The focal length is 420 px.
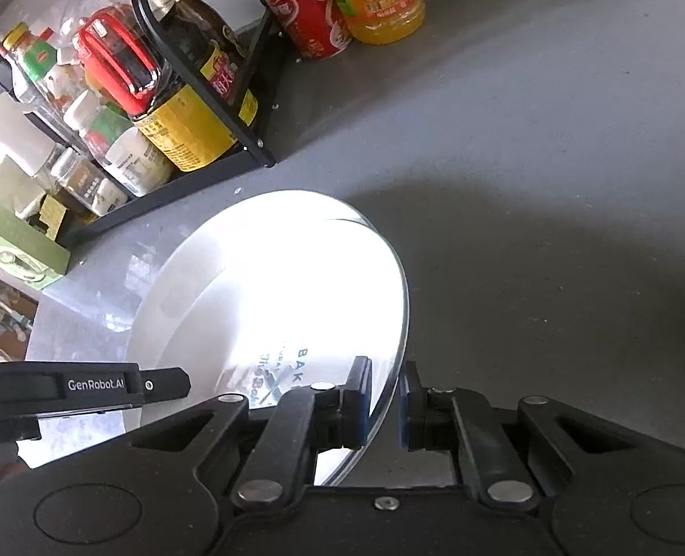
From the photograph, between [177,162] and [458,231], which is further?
[177,162]

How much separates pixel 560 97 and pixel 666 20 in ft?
0.544

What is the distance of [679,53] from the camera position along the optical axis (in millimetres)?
230

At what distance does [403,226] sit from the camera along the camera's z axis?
0.907 feet

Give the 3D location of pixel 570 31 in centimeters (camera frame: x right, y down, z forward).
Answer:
(19.7, -22.0, 28.9)

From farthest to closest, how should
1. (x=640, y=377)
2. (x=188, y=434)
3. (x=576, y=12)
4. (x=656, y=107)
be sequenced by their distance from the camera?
(x=576, y=12) > (x=656, y=107) > (x=640, y=377) > (x=188, y=434)

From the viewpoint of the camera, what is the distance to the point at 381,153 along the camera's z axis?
1.037ft

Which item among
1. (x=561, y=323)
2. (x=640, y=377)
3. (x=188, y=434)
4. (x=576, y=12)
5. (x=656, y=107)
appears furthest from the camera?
(x=576, y=12)

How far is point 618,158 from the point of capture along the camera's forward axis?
0.225 metres

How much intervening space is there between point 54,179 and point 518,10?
1.768 feet

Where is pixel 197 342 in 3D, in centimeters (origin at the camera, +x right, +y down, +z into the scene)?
(-9.6, 4.2, 26.7)

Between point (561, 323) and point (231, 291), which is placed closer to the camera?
point (561, 323)

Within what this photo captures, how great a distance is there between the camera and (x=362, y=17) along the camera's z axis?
356 mm

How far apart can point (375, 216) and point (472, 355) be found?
12.1 centimetres

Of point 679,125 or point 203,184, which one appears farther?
point 203,184

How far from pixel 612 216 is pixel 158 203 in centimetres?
42.1

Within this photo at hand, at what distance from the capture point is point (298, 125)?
0.381 metres

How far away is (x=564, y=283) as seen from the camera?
8.34 inches

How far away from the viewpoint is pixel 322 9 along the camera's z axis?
368 millimetres

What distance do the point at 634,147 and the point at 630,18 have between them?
17.3cm

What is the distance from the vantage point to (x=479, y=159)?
27.3 centimetres

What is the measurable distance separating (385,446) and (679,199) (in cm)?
22.9

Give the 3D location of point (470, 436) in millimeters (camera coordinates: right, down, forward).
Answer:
(24, 30, 73)
